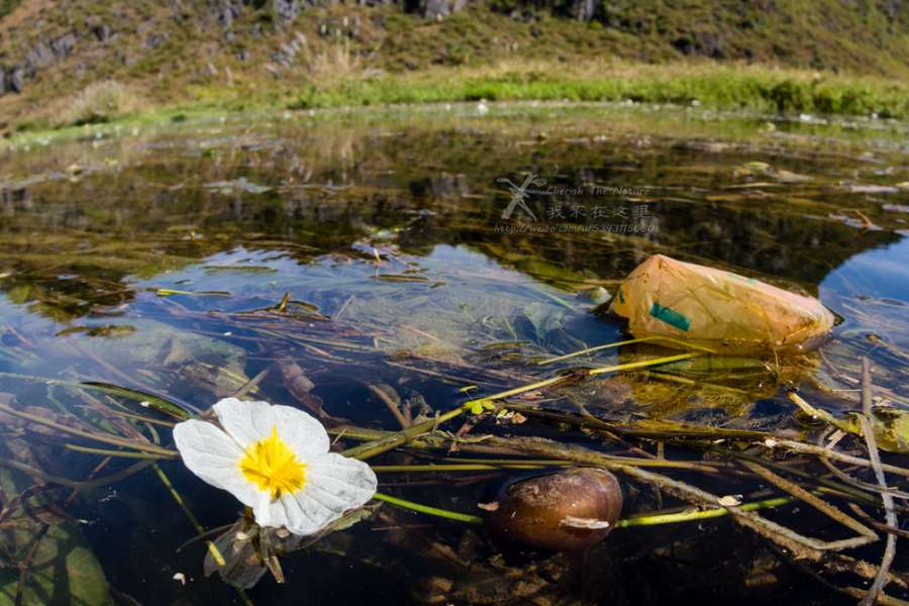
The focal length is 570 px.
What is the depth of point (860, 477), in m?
0.130
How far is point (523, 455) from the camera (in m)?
0.139
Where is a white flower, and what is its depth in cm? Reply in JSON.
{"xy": [275, 465], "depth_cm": 12.2}
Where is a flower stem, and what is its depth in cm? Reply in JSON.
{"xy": [698, 513], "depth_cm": 12.1}
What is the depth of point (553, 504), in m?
0.119
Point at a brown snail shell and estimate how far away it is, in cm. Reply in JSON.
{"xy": [558, 510], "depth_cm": 11.8}
